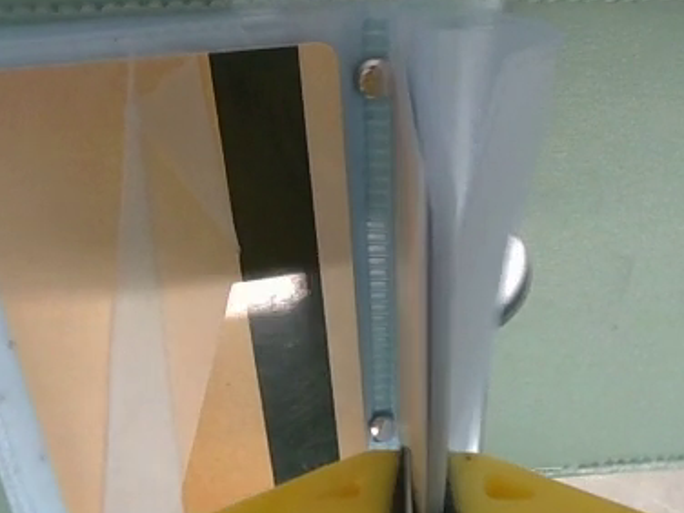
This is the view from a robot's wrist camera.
Give me the range from the camera to the flat grey-green folding card holder at (648,217). I need it in millimetres.
about 122 mm

How far does the camera sit from point (39,277) in millimetres?
about 115 mm

If I'm looking through this camera, how far away is point (566,430) in millimetres?
about 146 mm

